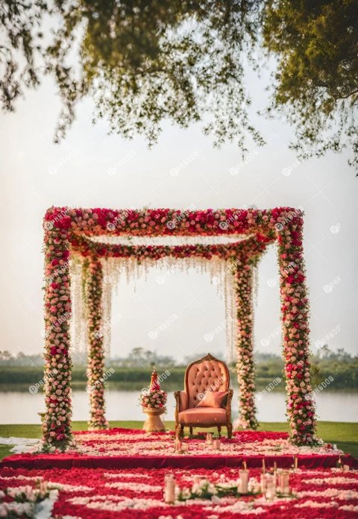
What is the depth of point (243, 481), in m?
5.234
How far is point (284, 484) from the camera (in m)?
5.156
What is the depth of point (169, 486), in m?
4.891
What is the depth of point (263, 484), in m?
5.141
